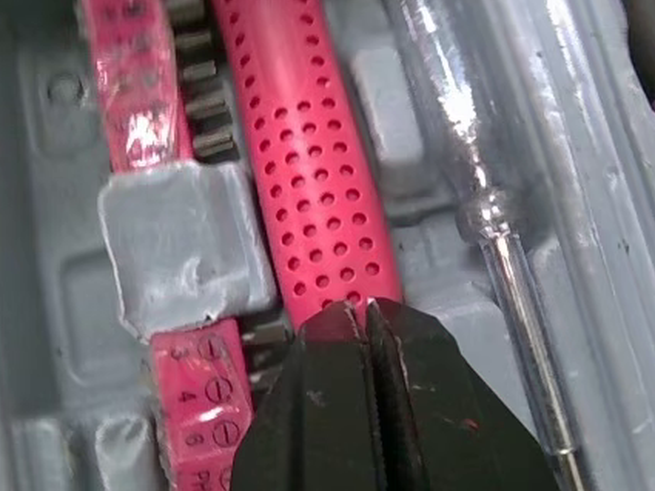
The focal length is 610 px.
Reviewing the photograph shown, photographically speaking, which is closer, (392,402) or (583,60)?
(392,402)

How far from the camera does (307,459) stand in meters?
0.060

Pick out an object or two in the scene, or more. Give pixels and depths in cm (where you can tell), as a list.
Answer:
- clear tester (461, 163)
- pink handle (299, 133): 11.2 cm

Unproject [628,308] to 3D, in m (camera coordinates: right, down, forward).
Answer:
(0.051, 0.011, 0.104)

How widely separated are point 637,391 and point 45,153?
4.90 inches

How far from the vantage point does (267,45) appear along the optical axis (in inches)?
4.55

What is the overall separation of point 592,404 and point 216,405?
6.6 cm

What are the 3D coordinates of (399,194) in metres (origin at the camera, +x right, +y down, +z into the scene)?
(0.014, -0.010, 0.119)

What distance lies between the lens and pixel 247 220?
0.381 feet

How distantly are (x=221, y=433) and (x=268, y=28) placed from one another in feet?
0.250

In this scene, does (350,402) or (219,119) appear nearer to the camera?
(350,402)

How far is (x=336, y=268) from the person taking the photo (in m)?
0.107

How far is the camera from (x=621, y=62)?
11.1 centimetres

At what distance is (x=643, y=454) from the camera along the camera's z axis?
3.91 inches

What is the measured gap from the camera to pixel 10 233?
0.121 metres

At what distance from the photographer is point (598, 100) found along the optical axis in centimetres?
11.0

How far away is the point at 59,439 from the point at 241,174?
6.1 centimetres

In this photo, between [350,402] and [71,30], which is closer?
[350,402]
